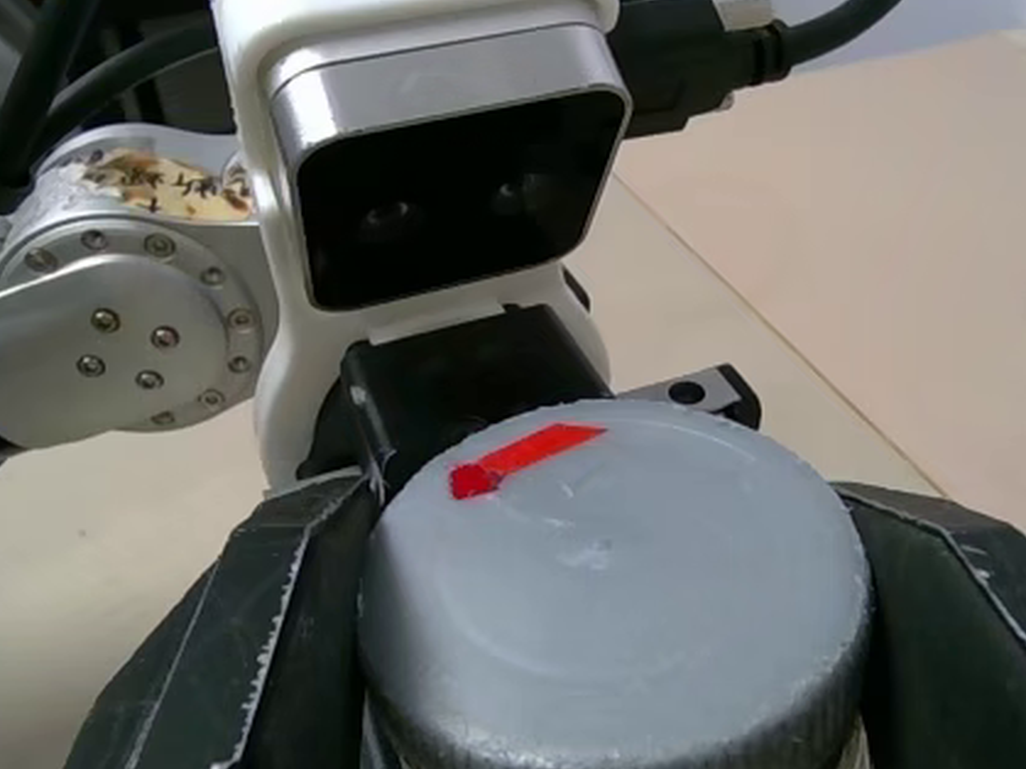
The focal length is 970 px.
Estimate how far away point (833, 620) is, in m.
0.080
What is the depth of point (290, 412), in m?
0.164
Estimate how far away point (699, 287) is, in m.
0.480
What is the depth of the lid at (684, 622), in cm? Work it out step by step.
Physical size ≈ 4.4 cm
Endpoints: (361, 622), (865, 622)
Size in the image = 865 - 361 = 504 px
Distance from the camera = focal length * physical size / size in the image = 970 * 4.4 / 504 = 8.5 cm
